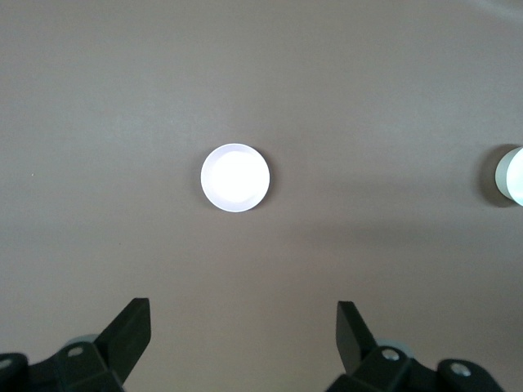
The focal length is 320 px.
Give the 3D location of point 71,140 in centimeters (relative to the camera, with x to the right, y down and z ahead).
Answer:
(-35.6, -11.0, 58.1)

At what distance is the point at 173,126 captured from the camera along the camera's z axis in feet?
1.90

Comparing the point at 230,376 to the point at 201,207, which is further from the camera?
the point at 230,376

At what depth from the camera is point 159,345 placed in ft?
2.07

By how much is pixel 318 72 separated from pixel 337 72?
0.115 ft

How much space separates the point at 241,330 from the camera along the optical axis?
0.63 meters

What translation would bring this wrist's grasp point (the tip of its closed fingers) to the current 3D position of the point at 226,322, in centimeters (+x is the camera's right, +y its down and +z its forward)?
(-6.3, 18.0, 46.0)

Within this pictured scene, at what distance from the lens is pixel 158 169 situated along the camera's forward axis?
0.59 meters

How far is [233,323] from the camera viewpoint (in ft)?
2.05

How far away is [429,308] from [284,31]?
0.59 m

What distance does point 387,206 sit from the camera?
59.4 centimetres

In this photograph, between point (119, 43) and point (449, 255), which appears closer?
point (119, 43)

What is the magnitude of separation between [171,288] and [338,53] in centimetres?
53.7

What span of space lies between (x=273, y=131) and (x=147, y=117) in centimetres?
23.1

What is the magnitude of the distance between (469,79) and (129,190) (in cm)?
65.4

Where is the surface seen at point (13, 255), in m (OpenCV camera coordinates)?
(-0.486, 0.108, 0.609)

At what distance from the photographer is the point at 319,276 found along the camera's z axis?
611 millimetres

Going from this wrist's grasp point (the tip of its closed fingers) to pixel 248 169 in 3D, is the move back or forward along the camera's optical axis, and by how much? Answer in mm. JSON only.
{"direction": "forward", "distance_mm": 421}

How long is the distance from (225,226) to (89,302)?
1.028 ft

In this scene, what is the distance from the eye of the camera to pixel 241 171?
586mm

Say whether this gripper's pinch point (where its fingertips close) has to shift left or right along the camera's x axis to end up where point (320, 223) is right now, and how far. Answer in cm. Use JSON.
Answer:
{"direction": "right", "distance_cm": 11.7}

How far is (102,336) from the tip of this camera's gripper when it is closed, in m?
0.07

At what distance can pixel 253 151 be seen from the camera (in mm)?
559

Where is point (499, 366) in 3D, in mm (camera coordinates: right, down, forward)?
(467, 331, 624)
